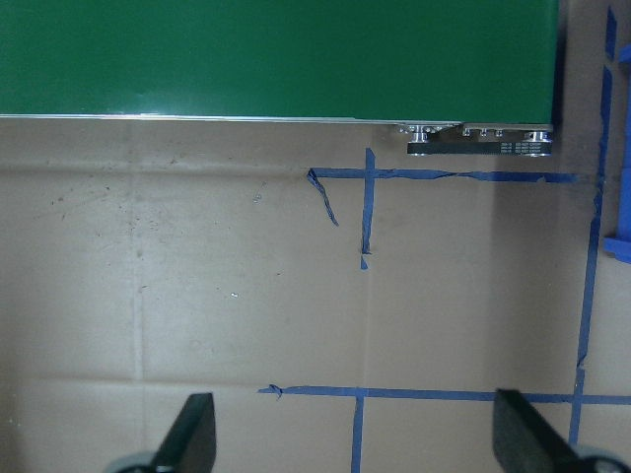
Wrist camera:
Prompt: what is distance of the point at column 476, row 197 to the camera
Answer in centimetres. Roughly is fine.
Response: 48 centimetres

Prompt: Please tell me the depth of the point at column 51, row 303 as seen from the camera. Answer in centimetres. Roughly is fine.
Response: 50 centimetres

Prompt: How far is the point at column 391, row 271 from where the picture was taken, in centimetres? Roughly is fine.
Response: 49 centimetres

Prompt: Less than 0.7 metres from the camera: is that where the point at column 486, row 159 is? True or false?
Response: true

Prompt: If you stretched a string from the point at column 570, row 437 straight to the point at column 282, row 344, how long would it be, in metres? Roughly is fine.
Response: 0.34 metres

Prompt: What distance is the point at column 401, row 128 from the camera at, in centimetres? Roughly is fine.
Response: 43 centimetres

